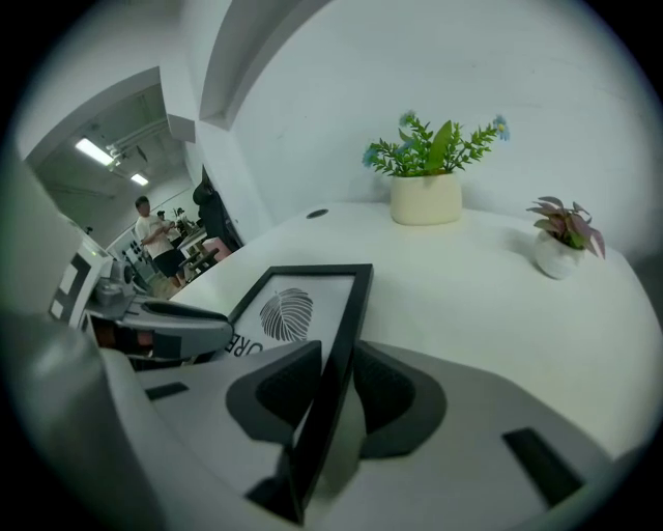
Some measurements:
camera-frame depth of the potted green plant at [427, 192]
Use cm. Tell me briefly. Around 20.0 cm.
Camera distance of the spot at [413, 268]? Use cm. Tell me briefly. Approximately 16.7 cm.
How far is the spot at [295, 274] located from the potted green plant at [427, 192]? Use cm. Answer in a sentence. They're about 21.8 cm apart.
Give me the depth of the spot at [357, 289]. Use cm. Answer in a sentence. The camera is 14.0 cm from the spot at [357, 289].
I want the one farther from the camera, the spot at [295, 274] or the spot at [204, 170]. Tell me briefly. The spot at [204, 170], I'd say.
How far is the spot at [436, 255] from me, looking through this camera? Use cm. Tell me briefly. 17.1 cm.
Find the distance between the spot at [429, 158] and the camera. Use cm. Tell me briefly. Looks like 18.9 cm.
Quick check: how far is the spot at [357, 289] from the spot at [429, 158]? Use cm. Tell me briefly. Close to 22.6 cm.
